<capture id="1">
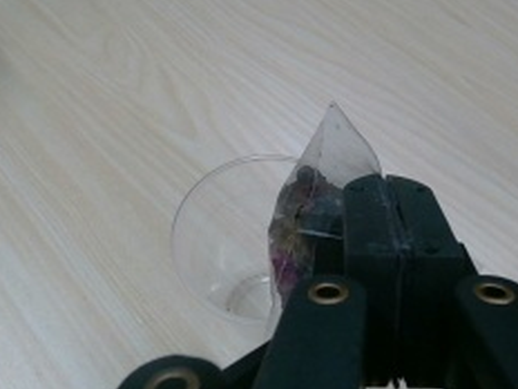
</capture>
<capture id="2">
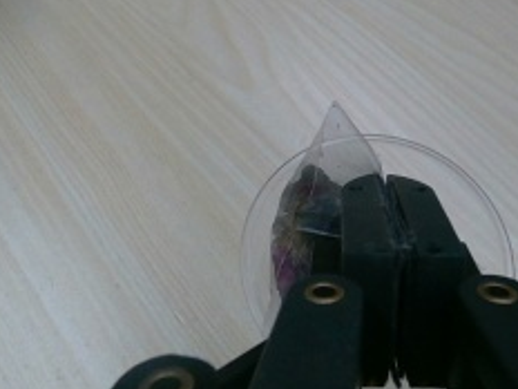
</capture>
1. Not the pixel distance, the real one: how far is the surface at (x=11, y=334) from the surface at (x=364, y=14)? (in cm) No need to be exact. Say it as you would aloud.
Twenty-four centimetres
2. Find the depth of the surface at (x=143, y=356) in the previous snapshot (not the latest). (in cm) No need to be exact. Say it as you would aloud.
Twenty-five centimetres
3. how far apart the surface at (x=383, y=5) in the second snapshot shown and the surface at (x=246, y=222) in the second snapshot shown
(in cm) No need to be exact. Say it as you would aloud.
Sixteen centimetres
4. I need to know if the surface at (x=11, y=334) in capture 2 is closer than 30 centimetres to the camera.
Yep
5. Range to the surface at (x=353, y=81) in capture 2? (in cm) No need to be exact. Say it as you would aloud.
Twenty-six centimetres
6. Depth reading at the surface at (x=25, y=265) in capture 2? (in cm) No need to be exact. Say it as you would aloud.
Twenty-two centimetres
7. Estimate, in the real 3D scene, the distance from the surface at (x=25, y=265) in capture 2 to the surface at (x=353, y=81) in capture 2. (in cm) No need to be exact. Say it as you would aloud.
Eighteen centimetres
